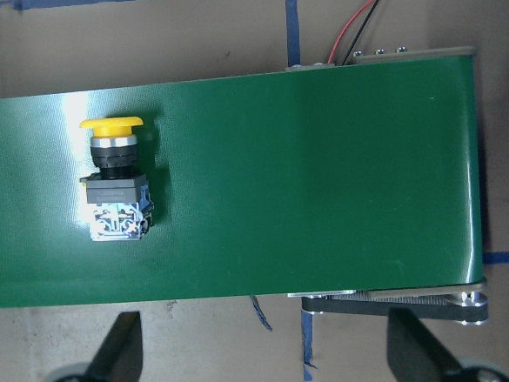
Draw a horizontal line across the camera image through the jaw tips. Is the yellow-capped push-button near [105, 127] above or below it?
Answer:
The yellow-capped push-button near [105, 127] appears above the jaw tips in the camera image.
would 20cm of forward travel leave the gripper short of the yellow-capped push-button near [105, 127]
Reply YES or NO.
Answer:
NO.
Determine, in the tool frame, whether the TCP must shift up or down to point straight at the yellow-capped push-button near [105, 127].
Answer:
You'd move up.
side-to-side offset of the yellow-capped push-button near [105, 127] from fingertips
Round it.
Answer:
4in to the left, approximately.
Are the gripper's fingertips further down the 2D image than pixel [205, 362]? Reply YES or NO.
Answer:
NO.
